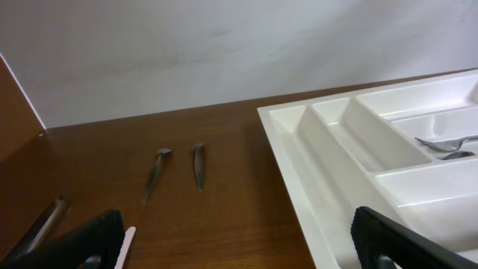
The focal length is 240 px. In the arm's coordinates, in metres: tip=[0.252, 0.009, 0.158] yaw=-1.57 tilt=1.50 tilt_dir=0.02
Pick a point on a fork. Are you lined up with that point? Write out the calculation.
Fork: pixel (449, 146)
Going straight down, the gripper lands: below the image
Offset right in the image ~ 0.291 m
Offset up in the image ~ 0.237 m
Image right, in the arm's axes = (cos(yaw), sin(yaw)) = (cos(-1.57), sin(-1.57)) = (0.001, -1.000)
Image up, in the arm's axes = (-sin(yaw), cos(yaw)) = (1.000, 0.001)
Move = offset right * image right + offset up * image up = 0.291 * (0.001, -1.000) + 0.237 * (1.000, 0.001) = (0.237, -0.291) m
Target = tip + move = (0.252, 0.009) + (0.237, -0.291) = (0.489, -0.282) m
Distance to move = sqrt(0.237**2 + (-0.291)**2) = 0.375 m
Lined up (within 0.02 m)? 0.375 >= 0.02, so no
